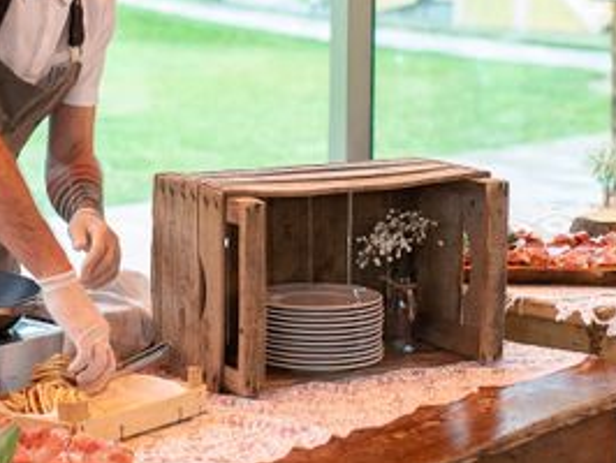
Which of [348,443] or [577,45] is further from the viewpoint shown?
[577,45]

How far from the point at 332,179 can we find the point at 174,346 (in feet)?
1.21

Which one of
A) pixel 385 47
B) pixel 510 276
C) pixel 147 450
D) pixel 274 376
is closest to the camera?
pixel 147 450

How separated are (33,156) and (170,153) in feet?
1.73

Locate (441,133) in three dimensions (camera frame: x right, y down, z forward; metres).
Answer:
(0.40, -0.30, 5.19)

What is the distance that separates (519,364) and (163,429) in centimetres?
72

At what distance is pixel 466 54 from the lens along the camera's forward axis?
5.26m

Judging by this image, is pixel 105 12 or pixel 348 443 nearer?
pixel 348 443

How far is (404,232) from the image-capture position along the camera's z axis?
3002mm

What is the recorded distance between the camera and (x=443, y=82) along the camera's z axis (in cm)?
517

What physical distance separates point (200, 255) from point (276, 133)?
8.56ft

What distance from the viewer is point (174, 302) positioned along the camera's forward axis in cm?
271

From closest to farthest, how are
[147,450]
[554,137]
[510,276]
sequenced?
[147,450], [510,276], [554,137]

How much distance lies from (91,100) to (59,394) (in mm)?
910

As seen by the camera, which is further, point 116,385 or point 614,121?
point 614,121

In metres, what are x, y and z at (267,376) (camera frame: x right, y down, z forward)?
(-0.07, 0.23, 2.75)

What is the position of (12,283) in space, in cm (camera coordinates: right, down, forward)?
(-44, 8, 254)

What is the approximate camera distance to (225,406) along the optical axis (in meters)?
2.56

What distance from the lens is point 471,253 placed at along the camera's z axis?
2.90 metres

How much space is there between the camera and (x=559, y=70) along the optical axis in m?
5.74

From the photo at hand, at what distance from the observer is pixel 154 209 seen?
2.76 meters

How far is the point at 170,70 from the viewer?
5.15 m

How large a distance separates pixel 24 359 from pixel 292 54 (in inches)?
106
